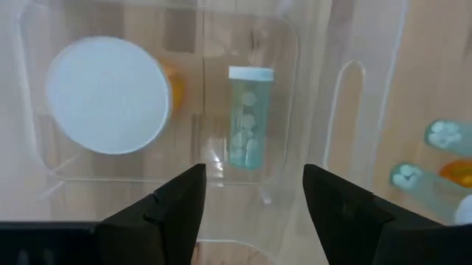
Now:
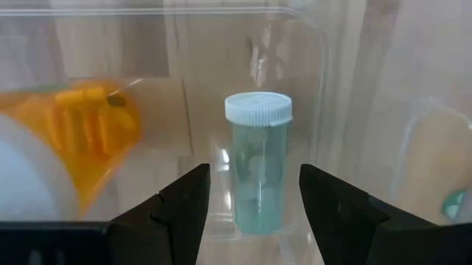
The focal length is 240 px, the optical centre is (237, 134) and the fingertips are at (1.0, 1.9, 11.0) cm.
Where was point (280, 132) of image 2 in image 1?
[265, 87]
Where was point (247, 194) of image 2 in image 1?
[238, 141]
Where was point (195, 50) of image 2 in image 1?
[214, 36]
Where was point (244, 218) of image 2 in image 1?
[234, 158]
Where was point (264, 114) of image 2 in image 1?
[254, 72]
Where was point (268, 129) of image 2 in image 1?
[256, 83]
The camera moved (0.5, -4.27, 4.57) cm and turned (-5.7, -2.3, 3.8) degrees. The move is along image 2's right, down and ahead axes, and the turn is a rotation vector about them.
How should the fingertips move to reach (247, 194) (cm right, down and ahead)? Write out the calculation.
In image 1: (238, 141)
Lens distortion: small
Corrected for the turn = (238, 141) rotated by (5.7, 2.3, -3.8) degrees = (247, 117)
Parallax in y = 117 - 194 = -77 px
Pixels from centre = 117 - 134 = -17 px
Depth = (focal length × move down - pixels from centre × move ahead) / parallax = (240 × (-4.27) - (-17) × 4.57) / (-77) = (-1024.8 - (-77.69)) / (-77) = -947.11 / (-77) = 12.3 cm
Right of the camera = (x - centre x) × depth / focal length = (247 - 237) × 12.3 / 240 = 0.5 cm
Down from the camera = (y - centre y) × depth / focal length = (194 - 134) × 12.3 / 240 = 3.1 cm
From the fingertips = (right, down, depth) - fingertips = (0.5, 3.1, 12.3) - (1.0, 1.9, 11.0) = (-0.5, 1.2, 1.3) cm
Between the fingers? maybe
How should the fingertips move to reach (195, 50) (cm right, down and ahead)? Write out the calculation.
In image 1: (214, 36)
Lens distortion: small
Corrected for the turn = (214, 36) rotated by (5.7, 2.3, -3.8) degrees = (215, 9)
Parallax in y = 9 - 50 = -41 px
Pixels from centre = 9 - 134 = -125 px
Depth = (focal length × move down - pixels from centre × move ahead) / parallax = (240 × (-4.27) - (-125) × 4.57) / (-41) = (-1024.8 - (-571.25)) / (-41) = -453.55 / (-41) = 11.1 cm
Right of the camera = (x - centre x) × depth / focal length = (195 - 237) × 11.1 / 240 = -1.9 cm
Down from the camera = (y - centre y) × depth / focal length = (50 - 134) × 11.1 / 240 = -3.9 cm
From the fingertips = (right, down, depth) - fingertips = (-1.9, -3.9, 11.1) - (1.0, 1.9, 11.0) = (-2.9, -5.8, 0.1) cm
Between the fingers? no
